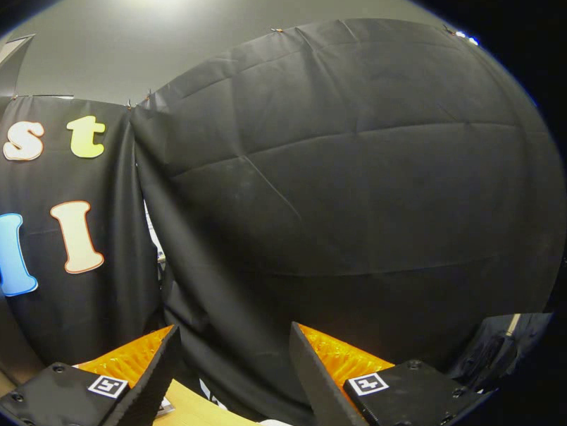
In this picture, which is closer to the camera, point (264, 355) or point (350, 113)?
point (350, 113)

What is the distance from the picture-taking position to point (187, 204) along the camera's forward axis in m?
0.730

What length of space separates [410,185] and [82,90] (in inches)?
59.01

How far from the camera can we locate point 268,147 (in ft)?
1.960

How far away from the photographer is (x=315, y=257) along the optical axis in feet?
1.912

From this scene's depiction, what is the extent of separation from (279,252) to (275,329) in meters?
0.308

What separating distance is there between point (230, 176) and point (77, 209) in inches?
24.06

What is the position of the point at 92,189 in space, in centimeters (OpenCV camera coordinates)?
(-74.6, -13.3, 64.4)

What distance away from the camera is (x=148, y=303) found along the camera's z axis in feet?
2.364

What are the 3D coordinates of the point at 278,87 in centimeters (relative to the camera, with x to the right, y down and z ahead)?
(1.0, -43.3, 58.0)

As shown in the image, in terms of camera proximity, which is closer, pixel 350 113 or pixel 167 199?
pixel 350 113

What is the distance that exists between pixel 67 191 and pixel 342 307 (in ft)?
3.459

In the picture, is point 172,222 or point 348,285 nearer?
point 348,285

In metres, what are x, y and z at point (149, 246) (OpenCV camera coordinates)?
(-0.558, 0.155, 0.802)

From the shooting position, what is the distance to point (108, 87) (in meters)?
0.795

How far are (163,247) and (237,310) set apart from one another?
0.405m

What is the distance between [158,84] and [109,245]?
967 millimetres

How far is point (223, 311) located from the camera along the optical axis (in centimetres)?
67.2

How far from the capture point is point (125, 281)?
2.208 ft

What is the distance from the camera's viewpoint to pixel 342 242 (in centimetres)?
55.1

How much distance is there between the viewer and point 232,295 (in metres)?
0.676
